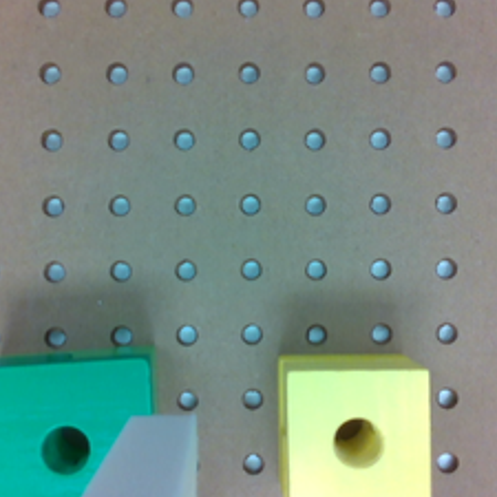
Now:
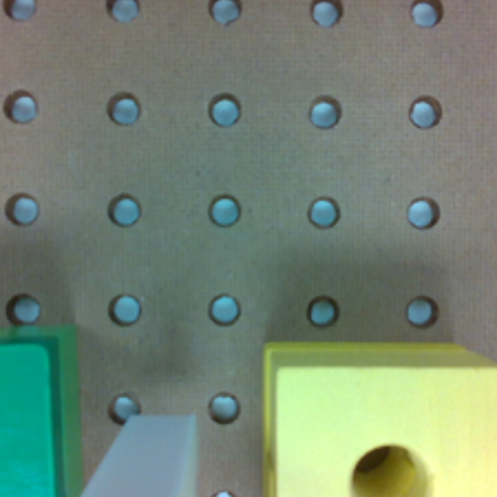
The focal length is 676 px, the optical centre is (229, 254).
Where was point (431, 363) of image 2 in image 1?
[383, 367]
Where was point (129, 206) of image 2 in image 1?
[188, 267]
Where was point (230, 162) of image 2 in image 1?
[254, 238]
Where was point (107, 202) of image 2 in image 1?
[174, 265]
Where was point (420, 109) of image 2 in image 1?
[377, 202]
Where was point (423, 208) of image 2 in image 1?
[380, 265]
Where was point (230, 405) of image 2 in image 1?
[257, 397]
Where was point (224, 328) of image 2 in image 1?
[251, 346]
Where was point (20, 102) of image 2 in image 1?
[118, 201]
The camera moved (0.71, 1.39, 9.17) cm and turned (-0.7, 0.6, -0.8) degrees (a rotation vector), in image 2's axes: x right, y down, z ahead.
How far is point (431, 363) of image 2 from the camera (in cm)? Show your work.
Match in image 1: (383, 367)
Lens distortion: small
Without the rotation = (383, 367) rotated by (0.7, -0.6, 0.8) degrees = (374, 360)
Shift in x = 374 - 431 = -57 px
Pixels from centre = 374 - 229 = 145 px
Depth = (focal length × move right - pixels from centre × move ahead) / shift = (676 × 0.71 - 145 × 9.17) / (-57) = (479.96 - 1329.65) / (-57) = -849.69 / (-57) = 14.9 cm
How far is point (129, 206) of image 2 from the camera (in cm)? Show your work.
Match in image 1: (188, 267)
Lens distortion: small
Without the rotation = (188, 267) rotated by (0.7, -0.6, 0.8) degrees = (181, 258)
Shift in x = 181 - 129 = 52 px
Pixels from centre = 181 - 229 = -48 px
Depth = (focal length × move right - pixels from centre × move ahead) / shift = (676 × 0.71 - (-48) × 9.17) / 52 = (479.96 - (-440.16)) / 52 = 920.12 / 52 = 17.7 cm
